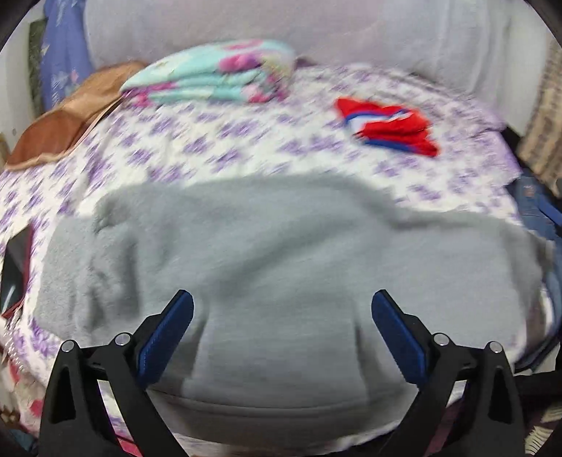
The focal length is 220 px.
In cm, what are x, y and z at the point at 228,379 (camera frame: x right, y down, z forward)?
(-3.1, 8.7, 10.6)

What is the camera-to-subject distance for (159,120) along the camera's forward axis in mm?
363

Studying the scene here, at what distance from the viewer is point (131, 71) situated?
498 millimetres

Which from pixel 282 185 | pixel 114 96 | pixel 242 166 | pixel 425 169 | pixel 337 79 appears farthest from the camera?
pixel 337 79

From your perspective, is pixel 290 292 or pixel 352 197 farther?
pixel 352 197

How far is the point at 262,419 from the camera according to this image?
94 millimetres

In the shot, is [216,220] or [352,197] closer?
[216,220]

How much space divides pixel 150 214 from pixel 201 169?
13.9 centimetres

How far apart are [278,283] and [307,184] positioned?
9.3 centimetres

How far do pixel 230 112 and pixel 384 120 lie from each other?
317mm

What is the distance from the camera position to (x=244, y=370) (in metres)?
0.11

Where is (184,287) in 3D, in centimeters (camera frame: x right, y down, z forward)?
(-6.5, 3.9, 13.7)

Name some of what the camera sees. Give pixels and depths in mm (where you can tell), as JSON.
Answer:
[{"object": "dark phone", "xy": [16, 268]}, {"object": "purple-flowered sheet", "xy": [247, 137], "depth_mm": 324}, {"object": "folded turquoise-pink blanket", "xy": [214, 74], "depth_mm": 409}, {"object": "brown pillow", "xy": [76, 108]}]

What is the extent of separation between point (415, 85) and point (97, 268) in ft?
3.23

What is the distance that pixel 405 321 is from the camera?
0.08 metres

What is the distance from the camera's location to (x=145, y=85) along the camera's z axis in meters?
0.41

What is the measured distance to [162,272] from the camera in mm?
137

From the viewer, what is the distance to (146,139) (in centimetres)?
31.5
